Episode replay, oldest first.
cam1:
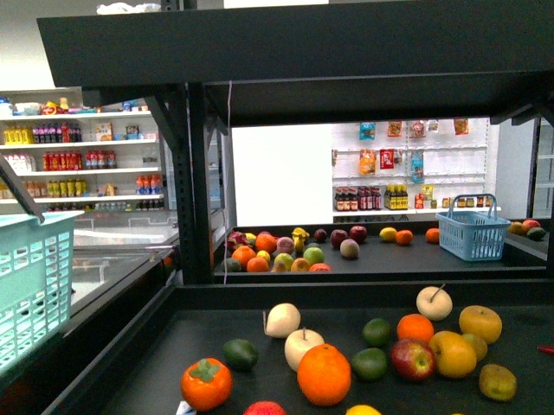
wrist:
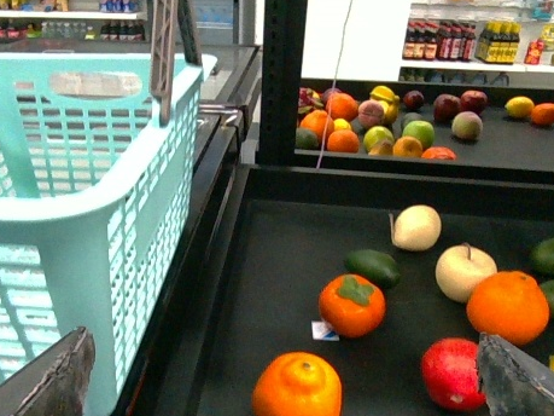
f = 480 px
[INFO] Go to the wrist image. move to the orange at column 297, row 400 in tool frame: 0.046m to the right; 0.298m down; 0.254m forward.
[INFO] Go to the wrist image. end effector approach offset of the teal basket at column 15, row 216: 0.101m.
